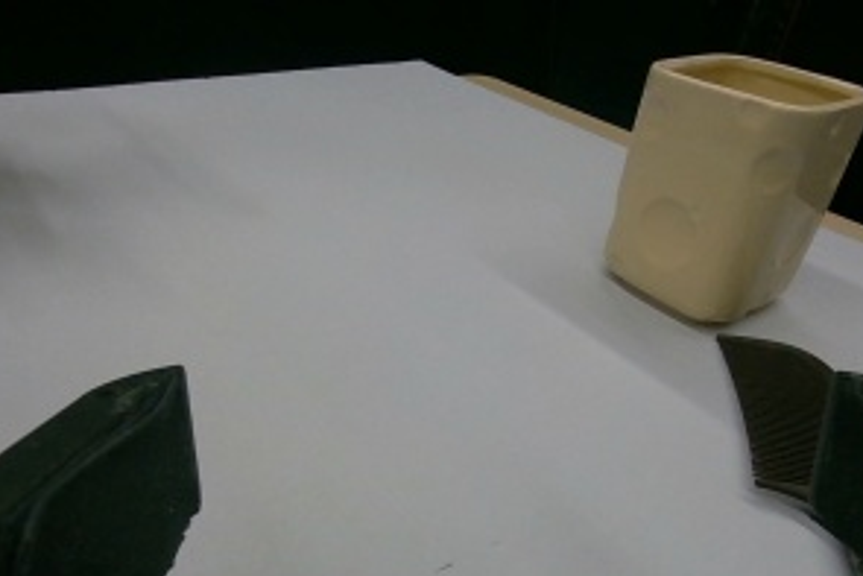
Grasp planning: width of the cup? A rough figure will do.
approximately 9 cm
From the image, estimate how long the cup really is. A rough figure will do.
approximately 14 cm
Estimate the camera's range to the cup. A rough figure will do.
approximately 26 cm
